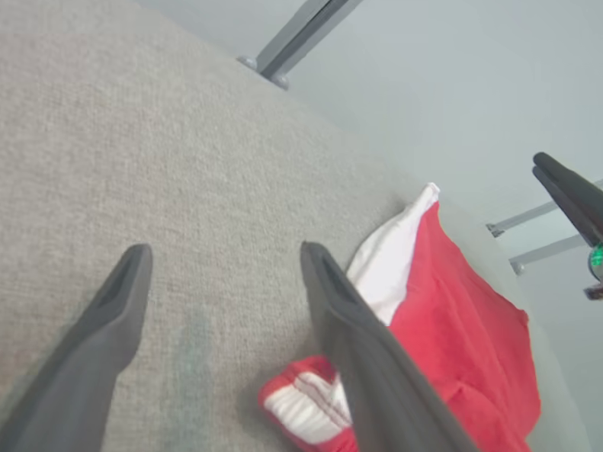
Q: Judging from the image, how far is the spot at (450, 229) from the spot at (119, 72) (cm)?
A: 37.7 centimeters
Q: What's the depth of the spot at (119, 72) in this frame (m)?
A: 0.177 meters
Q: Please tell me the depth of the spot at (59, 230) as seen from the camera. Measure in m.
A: 0.116 meters
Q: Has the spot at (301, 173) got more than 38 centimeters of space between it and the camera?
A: no
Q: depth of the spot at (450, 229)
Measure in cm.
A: 44.5 centimeters
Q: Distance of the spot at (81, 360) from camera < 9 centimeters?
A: yes
